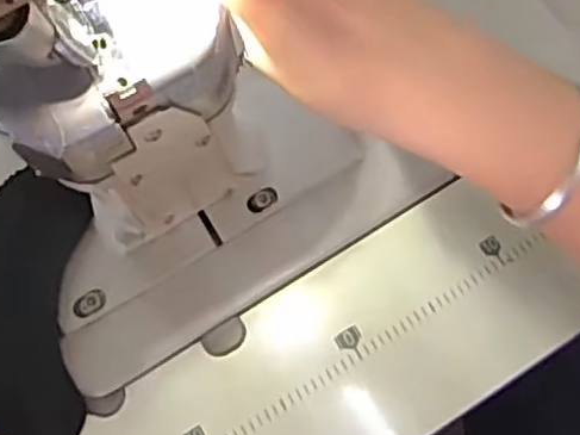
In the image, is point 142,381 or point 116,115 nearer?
point 116,115

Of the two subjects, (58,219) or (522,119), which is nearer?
(522,119)

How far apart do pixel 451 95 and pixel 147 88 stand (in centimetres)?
11.6

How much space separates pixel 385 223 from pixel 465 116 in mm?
176

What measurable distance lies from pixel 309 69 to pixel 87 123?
0.283 ft

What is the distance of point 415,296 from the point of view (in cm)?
44.8

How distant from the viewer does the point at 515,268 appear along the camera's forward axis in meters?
0.440

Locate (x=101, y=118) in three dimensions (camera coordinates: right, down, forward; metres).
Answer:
(-0.071, -0.038, 0.293)

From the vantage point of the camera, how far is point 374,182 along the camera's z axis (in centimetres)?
45.6

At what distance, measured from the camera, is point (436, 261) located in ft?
1.471

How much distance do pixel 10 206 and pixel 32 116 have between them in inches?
6.87

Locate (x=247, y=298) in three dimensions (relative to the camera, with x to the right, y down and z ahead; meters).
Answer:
(-0.024, 0.047, 0.451)

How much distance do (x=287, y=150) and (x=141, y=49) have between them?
0.565ft

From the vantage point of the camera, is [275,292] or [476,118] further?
[275,292]

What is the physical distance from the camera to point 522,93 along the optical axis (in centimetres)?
28.2

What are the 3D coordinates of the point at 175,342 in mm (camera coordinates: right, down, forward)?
(-65, 71, 446)

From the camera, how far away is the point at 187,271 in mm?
450

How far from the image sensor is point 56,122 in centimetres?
28.9

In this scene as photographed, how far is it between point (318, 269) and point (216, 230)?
64 millimetres

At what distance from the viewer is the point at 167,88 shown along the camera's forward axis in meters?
0.300

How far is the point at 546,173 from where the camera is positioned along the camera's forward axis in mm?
288
